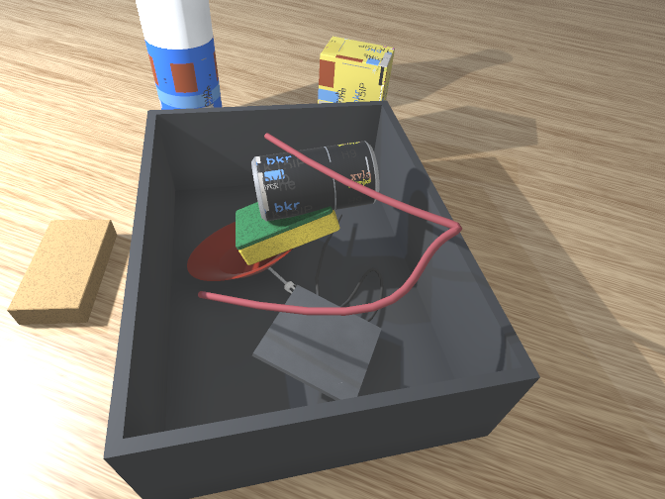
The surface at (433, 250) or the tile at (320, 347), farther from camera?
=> the tile at (320, 347)
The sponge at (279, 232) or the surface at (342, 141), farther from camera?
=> the surface at (342, 141)
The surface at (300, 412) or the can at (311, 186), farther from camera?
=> the can at (311, 186)
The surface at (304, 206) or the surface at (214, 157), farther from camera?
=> the surface at (214, 157)
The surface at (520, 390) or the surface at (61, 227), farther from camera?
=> the surface at (61, 227)
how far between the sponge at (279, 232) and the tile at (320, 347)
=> around 12.2 cm
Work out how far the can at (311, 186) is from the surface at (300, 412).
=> around 21.5 cm
